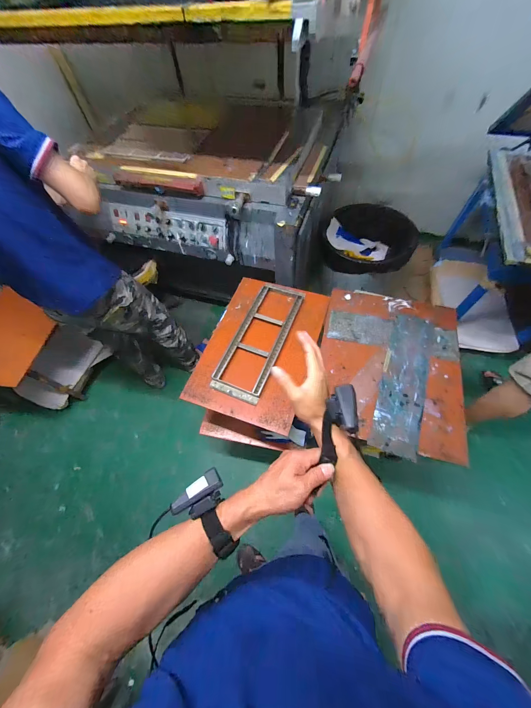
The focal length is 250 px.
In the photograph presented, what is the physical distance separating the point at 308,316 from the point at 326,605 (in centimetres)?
93.0

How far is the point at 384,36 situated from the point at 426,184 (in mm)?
856

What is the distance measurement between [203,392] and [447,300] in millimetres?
1655

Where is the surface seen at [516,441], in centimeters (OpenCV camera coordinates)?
(152.0, 52.9, 154.0)

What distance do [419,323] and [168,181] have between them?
3.941 feet

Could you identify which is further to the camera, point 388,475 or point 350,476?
point 388,475

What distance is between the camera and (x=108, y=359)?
163.5 centimetres

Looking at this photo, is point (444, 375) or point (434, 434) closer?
point (434, 434)

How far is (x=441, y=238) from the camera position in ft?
6.46

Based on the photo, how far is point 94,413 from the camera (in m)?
1.59

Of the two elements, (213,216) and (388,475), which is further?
(388,475)

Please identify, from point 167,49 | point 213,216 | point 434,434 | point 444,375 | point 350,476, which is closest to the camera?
point 350,476

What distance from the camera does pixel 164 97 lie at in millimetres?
1583

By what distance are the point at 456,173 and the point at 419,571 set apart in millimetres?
2298

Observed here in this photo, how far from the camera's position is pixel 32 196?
0.67 m

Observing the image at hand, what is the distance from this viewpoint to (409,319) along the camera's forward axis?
1.09 m

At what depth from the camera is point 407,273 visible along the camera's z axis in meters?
1.88

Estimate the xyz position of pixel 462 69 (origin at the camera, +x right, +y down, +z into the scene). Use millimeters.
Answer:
(1078, -1550, 1388)

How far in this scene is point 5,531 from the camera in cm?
128.4

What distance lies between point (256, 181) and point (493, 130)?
115.9cm

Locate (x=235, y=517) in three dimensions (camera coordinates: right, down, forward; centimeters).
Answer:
(-3.8, 20.7, 32.2)

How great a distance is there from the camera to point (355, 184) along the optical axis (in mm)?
2039

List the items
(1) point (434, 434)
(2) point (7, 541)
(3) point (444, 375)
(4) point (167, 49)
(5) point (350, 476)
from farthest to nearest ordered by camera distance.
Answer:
(4) point (167, 49) > (2) point (7, 541) > (3) point (444, 375) > (1) point (434, 434) > (5) point (350, 476)
